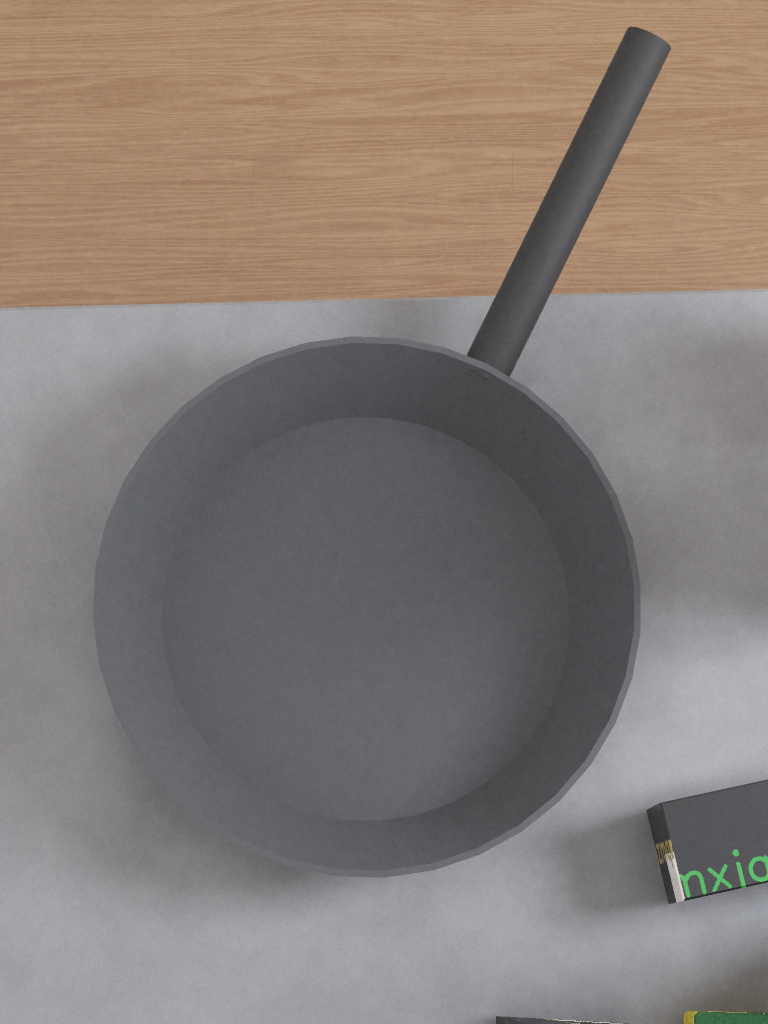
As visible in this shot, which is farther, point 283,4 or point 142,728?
point 283,4

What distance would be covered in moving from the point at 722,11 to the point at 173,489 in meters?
1.262

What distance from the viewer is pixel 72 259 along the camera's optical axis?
80.40 inches

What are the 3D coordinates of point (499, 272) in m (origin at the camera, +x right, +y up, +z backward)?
(0.106, 0.219, -2.051)

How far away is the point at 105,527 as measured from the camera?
983 millimetres

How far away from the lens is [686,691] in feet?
3.348

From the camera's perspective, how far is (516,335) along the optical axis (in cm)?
100.4

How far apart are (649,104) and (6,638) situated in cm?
123.1

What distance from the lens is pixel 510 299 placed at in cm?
100.4

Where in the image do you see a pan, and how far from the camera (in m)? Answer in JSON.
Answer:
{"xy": [381, 578], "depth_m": 1.023}

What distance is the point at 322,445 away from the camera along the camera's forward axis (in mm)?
1035

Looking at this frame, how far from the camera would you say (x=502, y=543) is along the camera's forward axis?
1028 millimetres

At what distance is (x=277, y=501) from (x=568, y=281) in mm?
1065

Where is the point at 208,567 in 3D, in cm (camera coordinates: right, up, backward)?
(-8.0, -2.5, -102.2)

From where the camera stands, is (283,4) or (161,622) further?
(283,4)

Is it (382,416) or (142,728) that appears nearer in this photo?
(142,728)

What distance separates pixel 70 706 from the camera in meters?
1.011

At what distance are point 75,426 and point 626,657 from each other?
0.276m
